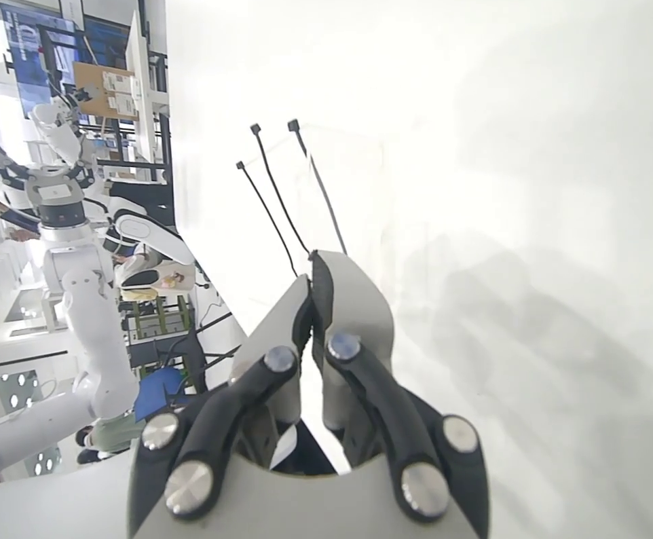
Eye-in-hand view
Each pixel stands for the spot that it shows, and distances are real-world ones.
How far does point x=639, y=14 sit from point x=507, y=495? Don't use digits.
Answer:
sixteen centimetres
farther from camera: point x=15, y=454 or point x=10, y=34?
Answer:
point x=10, y=34
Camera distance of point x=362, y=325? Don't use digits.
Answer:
nine centimetres
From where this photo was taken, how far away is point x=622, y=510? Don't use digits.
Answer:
nine centimetres
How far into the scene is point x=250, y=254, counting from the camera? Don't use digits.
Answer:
thirty-four centimetres
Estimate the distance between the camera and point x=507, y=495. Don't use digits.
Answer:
eleven centimetres
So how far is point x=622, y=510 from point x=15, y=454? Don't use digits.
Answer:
eighty-six centimetres
